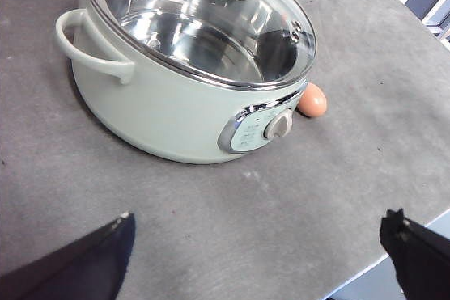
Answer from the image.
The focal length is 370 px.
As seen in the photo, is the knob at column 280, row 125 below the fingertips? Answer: No.
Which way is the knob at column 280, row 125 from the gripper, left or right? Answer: right
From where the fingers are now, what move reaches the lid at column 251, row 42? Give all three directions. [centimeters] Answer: left 1.1, then up 3.5, then forward 38.8
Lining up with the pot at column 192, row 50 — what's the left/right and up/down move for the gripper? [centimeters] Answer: left 9.0, then up 2.5
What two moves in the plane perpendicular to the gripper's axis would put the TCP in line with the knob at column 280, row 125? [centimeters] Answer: right 2.1, then down 3.8
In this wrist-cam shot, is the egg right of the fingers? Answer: Yes.
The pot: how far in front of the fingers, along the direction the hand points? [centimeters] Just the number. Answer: 39.0
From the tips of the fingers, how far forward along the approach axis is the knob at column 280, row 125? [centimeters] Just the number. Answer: 25.2
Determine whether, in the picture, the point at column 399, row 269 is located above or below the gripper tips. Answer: Below.
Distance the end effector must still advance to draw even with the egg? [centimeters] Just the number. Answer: 41.0
